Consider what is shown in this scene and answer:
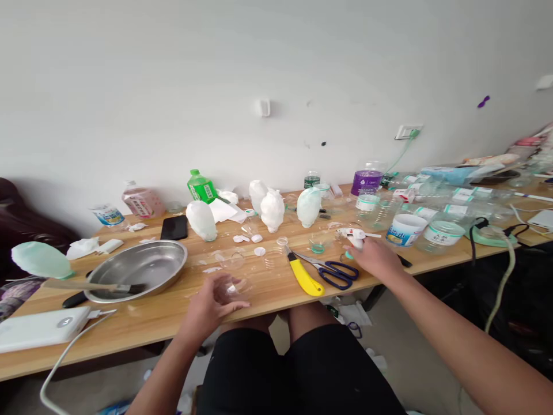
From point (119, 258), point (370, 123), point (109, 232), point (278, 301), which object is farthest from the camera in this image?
point (370, 123)

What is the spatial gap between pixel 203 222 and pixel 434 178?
0.997m

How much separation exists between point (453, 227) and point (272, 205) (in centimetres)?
43.1

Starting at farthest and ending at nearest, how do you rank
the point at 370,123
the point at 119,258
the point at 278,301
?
the point at 370,123 > the point at 119,258 > the point at 278,301

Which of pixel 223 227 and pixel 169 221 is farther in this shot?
pixel 169 221

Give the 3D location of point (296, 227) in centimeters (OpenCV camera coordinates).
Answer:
(6.4, 8.8, 60.3)

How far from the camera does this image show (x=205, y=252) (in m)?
0.511

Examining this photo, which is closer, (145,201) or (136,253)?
(136,253)

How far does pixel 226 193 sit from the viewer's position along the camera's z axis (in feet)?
2.266

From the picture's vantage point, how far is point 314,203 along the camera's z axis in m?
0.515

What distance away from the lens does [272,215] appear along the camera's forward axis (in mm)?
508

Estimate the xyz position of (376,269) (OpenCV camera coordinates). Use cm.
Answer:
(18.8, 15.5, 35.2)

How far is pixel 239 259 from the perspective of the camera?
466 millimetres

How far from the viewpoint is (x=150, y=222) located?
0.668 meters

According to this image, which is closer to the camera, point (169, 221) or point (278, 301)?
point (278, 301)

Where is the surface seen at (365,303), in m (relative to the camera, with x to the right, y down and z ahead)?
(0.450, 0.644, 0.946)

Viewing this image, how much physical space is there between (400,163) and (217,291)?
102.5 centimetres

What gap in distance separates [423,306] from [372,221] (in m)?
0.335

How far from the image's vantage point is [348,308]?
3.227 feet

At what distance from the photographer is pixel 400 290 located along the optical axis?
0.312 metres

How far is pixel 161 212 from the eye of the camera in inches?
27.46

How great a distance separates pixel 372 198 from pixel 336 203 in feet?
0.480

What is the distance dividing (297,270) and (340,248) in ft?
0.506
